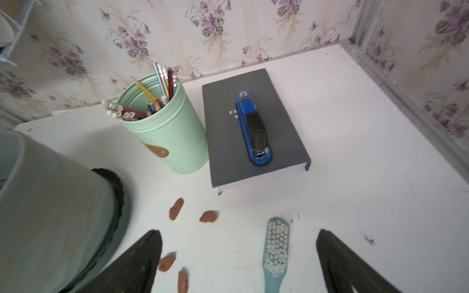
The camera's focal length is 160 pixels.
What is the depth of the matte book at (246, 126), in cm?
31.6
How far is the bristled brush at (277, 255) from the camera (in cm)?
23.0
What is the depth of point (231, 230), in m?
0.273
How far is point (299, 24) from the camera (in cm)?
48.3
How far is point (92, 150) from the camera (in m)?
0.430
